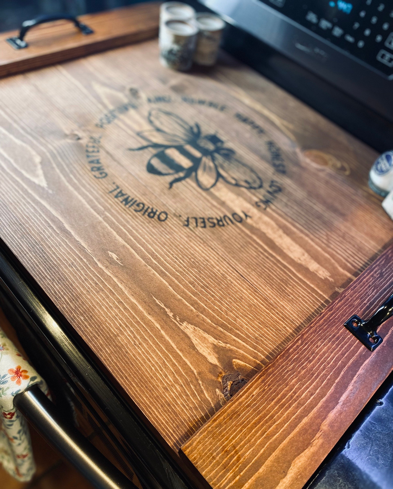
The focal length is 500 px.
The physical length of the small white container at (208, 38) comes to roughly 97 mm.
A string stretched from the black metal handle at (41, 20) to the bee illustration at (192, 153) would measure 339 mm.
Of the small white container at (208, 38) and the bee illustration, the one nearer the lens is the bee illustration.
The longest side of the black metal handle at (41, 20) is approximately 135 mm.
